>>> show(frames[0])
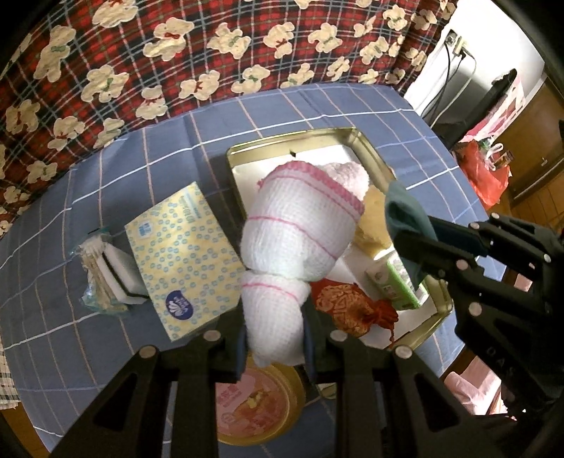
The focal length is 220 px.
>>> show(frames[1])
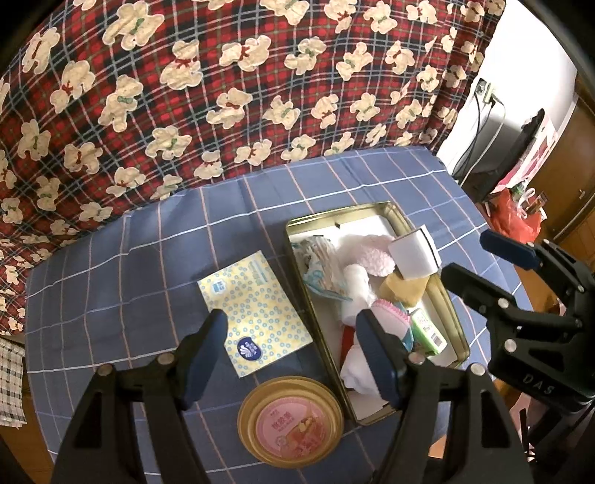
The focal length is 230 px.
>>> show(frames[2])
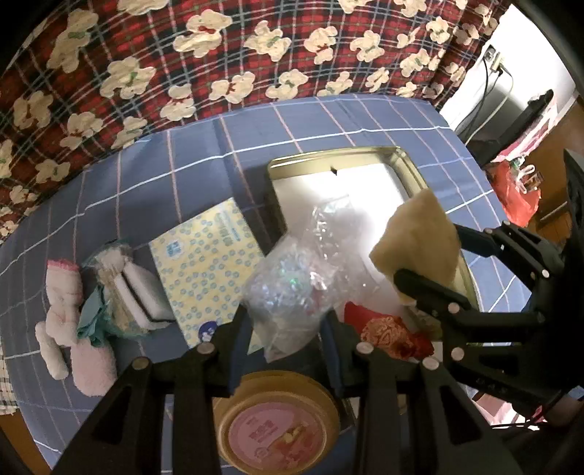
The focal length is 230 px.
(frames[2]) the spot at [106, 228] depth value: 8.9 in
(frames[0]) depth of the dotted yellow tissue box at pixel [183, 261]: 6.9 in
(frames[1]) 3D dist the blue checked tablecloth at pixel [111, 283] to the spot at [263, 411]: 12.7 in
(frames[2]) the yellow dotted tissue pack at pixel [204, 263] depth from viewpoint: 6.8 in
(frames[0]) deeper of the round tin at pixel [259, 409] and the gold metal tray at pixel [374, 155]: The gold metal tray
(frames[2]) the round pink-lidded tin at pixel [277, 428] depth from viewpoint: 5.4 in
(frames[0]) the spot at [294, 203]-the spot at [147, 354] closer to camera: The spot at [147, 354]
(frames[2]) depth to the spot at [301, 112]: 12.9 in
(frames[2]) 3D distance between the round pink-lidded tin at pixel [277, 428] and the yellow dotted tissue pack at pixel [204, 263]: 5.9 in
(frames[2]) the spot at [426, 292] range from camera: 4.5 in
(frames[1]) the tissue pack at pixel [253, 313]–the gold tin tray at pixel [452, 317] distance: 11.1 in
